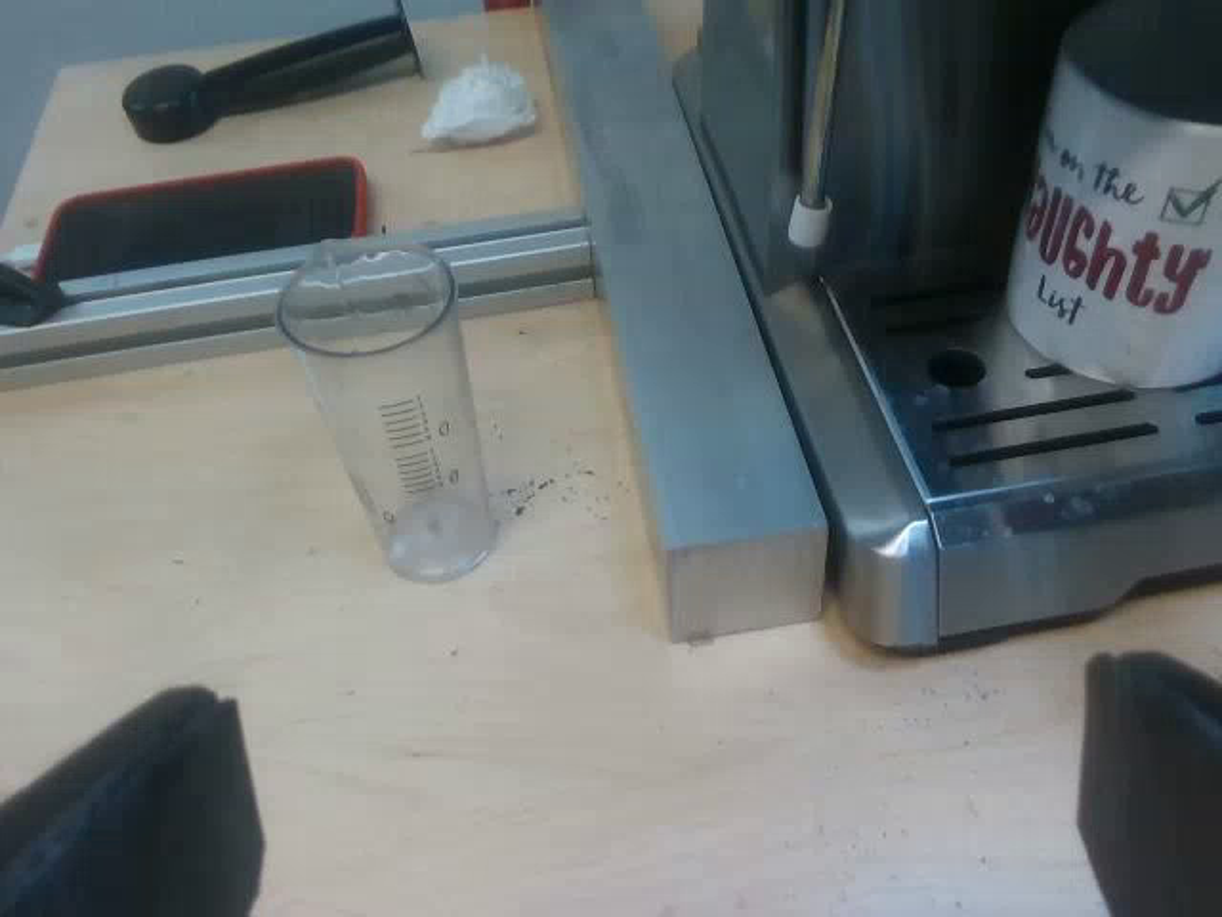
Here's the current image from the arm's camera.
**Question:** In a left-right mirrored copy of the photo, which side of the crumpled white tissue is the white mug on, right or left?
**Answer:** left

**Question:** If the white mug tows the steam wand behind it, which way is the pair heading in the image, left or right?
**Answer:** right

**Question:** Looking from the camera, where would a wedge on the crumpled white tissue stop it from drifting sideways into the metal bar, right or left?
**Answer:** right

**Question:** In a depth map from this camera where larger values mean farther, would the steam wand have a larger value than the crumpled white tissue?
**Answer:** no

